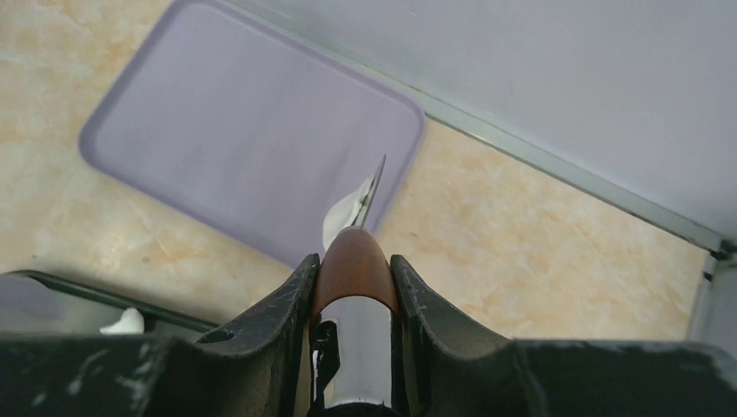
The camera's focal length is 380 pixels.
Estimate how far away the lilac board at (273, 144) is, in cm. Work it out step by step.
True size ≈ 30.7 cm
Opposite edges: (126, 68), (388, 203)
Size in the image = √((388 − 126)² + (203 − 68)²) = 295 px
Depth = focal length × true size ÷ size in the image = 380 × 30.7 ÷ 295 = 39.5 cm
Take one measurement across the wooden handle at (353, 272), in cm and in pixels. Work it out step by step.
True size ≈ 2.4 cm
Opposite edges: (317, 276), (389, 269)
Size in the image = √((389 − 317)² + (276 − 269)²) = 72 px
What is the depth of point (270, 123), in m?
0.397
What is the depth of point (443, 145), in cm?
41.7
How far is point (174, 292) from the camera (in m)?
0.361
